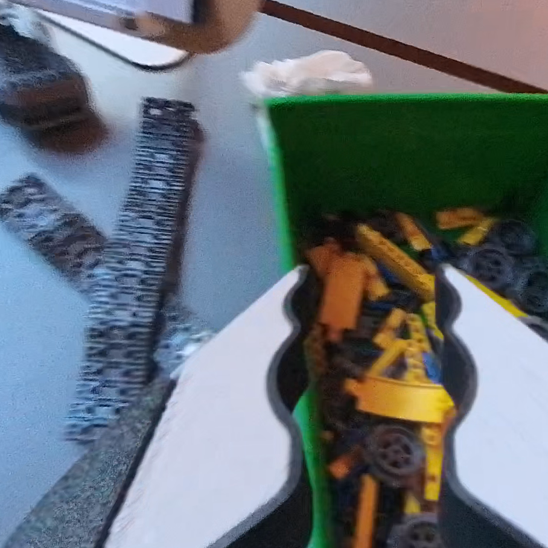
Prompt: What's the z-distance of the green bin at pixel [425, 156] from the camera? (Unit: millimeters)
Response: 325

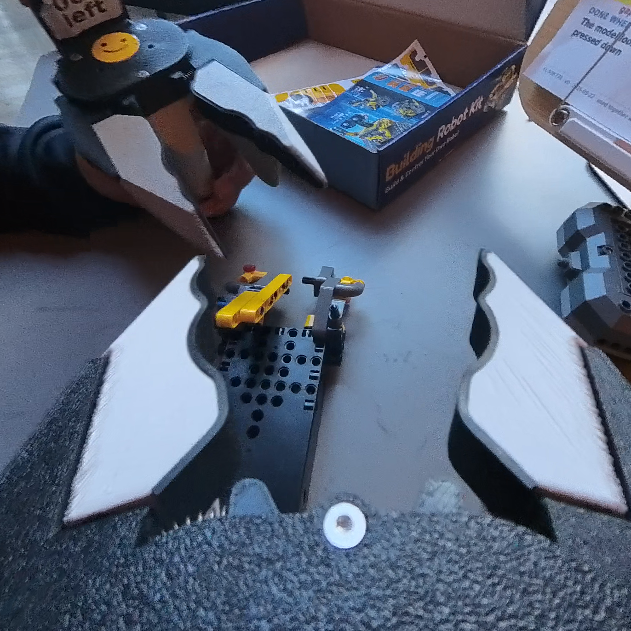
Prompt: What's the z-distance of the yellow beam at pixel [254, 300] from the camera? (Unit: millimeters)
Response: 197

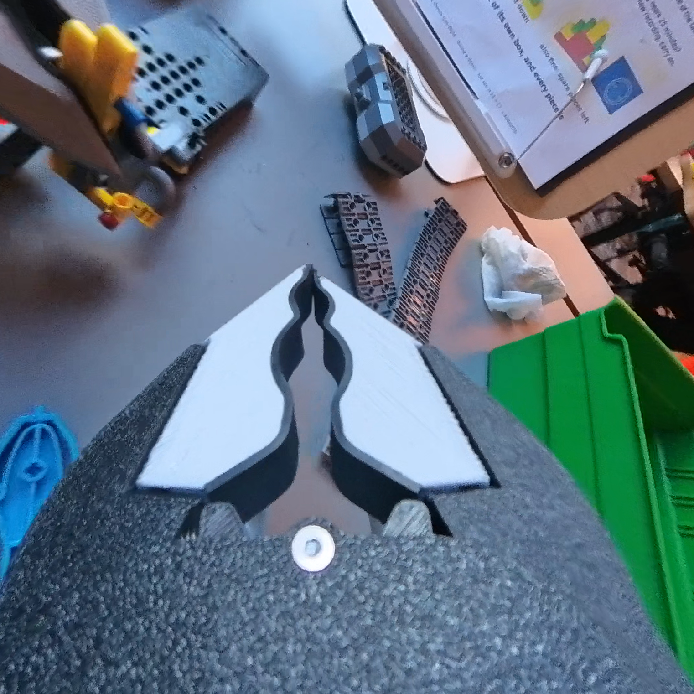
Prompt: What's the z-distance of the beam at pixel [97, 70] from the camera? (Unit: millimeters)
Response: 89

